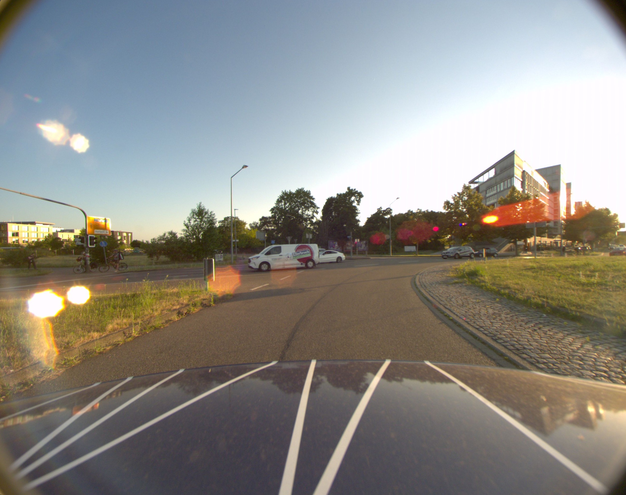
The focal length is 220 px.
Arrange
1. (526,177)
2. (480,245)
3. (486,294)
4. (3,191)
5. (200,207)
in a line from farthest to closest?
(526,177)
(480,245)
(200,207)
(3,191)
(486,294)

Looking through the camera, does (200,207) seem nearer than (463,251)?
No

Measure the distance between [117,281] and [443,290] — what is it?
17.4 meters

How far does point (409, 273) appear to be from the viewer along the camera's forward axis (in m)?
12.9

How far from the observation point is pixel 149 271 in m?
18.6

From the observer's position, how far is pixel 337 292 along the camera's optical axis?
8.03 meters

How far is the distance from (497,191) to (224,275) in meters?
89.1

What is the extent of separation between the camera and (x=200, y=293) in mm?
7533

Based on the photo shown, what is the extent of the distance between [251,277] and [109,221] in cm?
1620

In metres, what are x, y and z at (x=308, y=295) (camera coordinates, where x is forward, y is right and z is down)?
(7.69, -0.21, 1.59)

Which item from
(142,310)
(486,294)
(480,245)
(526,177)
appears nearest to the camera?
(142,310)

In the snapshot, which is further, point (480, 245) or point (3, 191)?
point (480, 245)

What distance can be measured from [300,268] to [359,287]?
31.6 ft

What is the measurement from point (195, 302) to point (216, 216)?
2626 cm

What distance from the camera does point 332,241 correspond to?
5145 cm

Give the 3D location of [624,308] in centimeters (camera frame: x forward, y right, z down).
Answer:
(458, 646, 121)

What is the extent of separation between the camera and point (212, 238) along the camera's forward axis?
28906 millimetres

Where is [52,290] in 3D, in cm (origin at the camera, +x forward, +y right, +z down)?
(1037, -1236, 190)

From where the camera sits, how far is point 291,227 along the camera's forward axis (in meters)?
72.5

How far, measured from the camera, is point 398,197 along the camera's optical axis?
1501 inches

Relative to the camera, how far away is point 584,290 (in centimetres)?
620

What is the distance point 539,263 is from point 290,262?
16169mm

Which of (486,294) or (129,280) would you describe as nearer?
(486,294)
